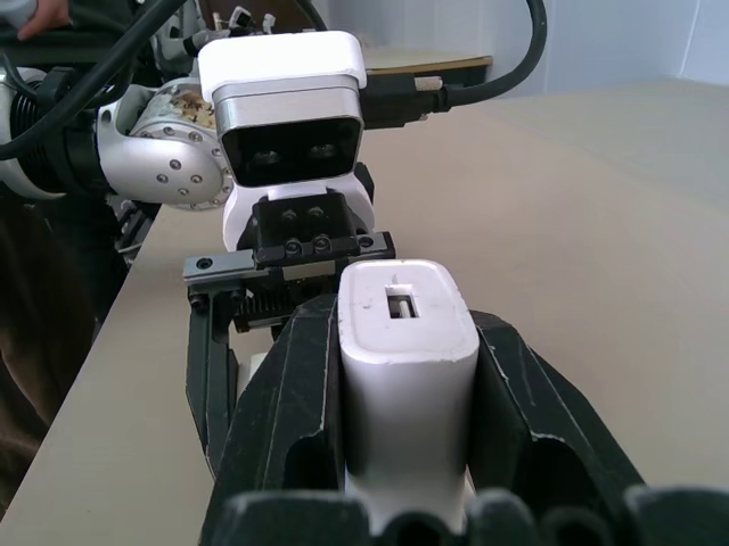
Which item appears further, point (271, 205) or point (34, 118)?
point (34, 118)

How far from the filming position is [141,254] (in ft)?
1.181

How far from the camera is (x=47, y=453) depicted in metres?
0.187

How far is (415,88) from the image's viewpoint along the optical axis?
0.152m

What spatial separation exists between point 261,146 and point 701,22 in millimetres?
944

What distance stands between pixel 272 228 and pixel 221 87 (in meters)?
0.051

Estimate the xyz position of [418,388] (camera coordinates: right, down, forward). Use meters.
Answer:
(0.009, 0.018, 0.069)

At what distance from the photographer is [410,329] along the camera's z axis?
0.074 m

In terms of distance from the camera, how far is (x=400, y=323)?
0.075 metres

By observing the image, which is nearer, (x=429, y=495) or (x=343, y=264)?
(x=429, y=495)

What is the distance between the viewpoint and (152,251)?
1.203ft

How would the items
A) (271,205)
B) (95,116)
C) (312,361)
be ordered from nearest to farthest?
(312,361) → (271,205) → (95,116)

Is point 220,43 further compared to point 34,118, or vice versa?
point 34,118

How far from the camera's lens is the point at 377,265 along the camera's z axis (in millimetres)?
93

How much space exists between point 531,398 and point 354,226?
0.367 feet

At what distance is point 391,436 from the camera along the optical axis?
7.3 cm

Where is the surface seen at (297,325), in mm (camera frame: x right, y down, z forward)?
(-10, 9, 78)

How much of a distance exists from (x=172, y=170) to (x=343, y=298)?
0.610 ft

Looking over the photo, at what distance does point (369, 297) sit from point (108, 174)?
0.689ft

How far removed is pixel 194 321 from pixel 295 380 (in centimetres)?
9.9

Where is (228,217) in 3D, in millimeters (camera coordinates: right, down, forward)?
(-55, -23, 189)

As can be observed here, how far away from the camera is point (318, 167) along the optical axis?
150 mm

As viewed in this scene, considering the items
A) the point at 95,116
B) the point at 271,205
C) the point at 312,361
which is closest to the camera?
the point at 312,361
